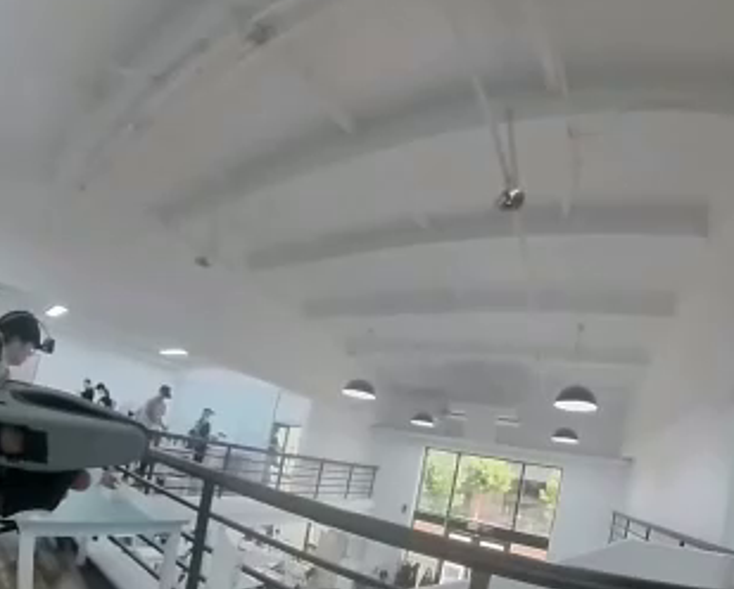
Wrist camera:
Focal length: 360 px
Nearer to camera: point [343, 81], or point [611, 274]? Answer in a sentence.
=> Point [343, 81] is nearer.
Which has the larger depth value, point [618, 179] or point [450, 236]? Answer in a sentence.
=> Point [450, 236] is deeper.
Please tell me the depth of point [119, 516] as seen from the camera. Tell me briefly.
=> Looks like 3.9 feet.
